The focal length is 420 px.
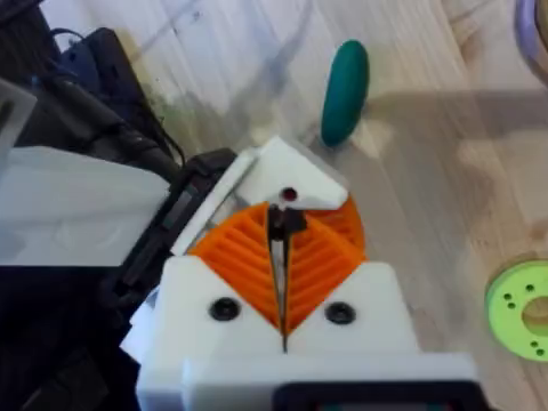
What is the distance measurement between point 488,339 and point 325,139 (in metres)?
0.241

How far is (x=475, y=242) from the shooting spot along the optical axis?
375 millimetres

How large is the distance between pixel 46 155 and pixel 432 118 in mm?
304

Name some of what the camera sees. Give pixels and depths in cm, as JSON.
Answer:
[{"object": "thin dark screw", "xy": [279, 220], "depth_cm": 18.5}, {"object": "teal vegetable", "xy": [344, 93], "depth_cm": 34.9}]

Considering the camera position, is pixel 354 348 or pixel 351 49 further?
pixel 351 49

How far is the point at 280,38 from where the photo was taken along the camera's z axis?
1.253 feet

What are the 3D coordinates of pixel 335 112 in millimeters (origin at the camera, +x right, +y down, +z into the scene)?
(52, -80, 356)

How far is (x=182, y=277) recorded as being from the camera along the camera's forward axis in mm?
151

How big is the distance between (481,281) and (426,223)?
7.3cm

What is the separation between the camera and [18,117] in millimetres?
146

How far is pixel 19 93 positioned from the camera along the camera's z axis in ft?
0.467

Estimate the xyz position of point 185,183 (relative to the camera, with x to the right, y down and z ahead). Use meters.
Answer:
(-0.047, -0.012, 0.223)

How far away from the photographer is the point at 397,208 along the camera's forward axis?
0.387 metres

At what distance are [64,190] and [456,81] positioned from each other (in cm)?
31.2

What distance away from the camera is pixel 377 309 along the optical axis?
0.140 m

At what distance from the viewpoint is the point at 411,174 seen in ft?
1.237

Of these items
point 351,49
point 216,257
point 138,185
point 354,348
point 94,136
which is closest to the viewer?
point 354,348

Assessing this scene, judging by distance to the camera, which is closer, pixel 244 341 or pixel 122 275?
pixel 244 341
